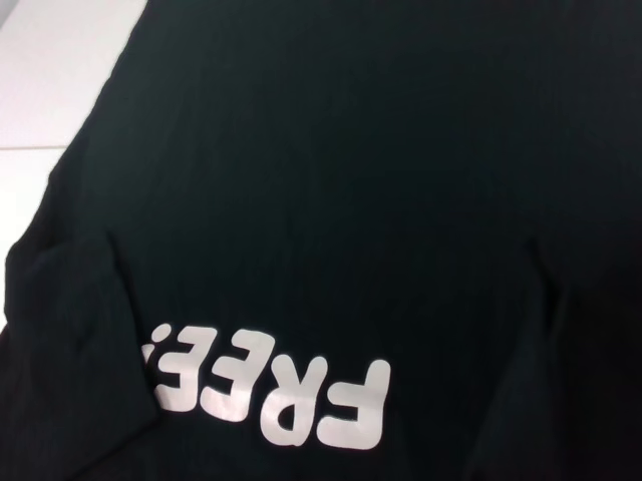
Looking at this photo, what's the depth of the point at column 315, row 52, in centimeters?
48.0 centimeters

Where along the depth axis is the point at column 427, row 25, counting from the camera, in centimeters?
44.1 centimeters

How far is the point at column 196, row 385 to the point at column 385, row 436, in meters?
0.123 meters

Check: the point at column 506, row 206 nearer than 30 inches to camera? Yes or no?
Yes

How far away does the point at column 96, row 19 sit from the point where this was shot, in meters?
0.676 meters

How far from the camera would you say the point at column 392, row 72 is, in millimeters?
431 millimeters

